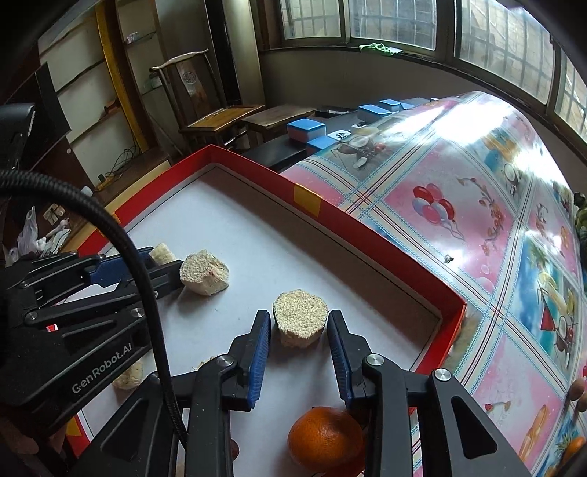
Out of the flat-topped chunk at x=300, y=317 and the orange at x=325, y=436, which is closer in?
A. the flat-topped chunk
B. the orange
B
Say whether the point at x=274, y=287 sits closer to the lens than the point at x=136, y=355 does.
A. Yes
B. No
B
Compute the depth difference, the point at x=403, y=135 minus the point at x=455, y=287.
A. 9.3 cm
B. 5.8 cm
B
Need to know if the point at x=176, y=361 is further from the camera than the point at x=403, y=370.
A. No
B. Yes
B
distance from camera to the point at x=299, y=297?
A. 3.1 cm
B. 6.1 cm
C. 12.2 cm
C
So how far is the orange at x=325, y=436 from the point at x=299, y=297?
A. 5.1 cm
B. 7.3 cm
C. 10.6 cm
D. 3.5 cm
B
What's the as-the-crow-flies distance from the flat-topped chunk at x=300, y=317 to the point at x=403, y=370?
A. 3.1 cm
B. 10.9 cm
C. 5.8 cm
C
